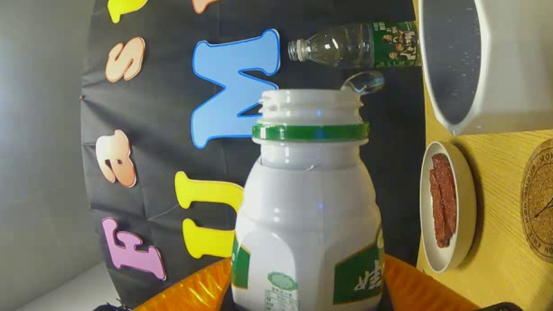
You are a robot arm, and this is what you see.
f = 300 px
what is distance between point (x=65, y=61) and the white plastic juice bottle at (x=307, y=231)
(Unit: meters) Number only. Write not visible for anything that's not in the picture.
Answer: 1.563
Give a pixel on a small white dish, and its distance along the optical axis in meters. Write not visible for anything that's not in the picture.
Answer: (x=446, y=204), 0.309 meters
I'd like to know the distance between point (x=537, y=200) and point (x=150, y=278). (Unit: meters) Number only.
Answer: 1.293
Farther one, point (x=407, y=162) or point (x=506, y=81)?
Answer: point (x=407, y=162)
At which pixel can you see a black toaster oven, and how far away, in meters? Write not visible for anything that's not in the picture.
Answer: not visible
